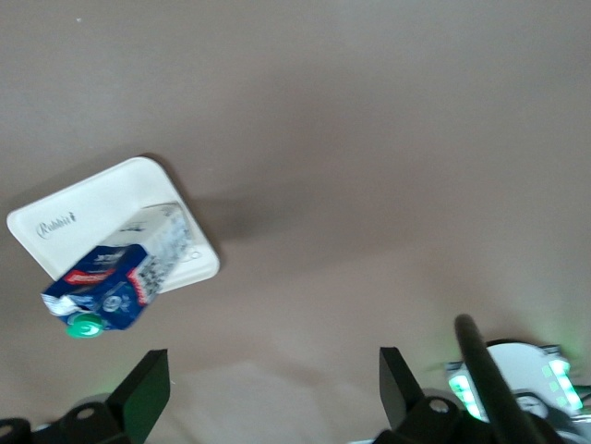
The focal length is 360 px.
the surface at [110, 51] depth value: 43.4 centimetres
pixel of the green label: not visible
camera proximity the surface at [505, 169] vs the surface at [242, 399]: the surface at [505, 169]
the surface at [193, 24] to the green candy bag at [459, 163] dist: not in the image
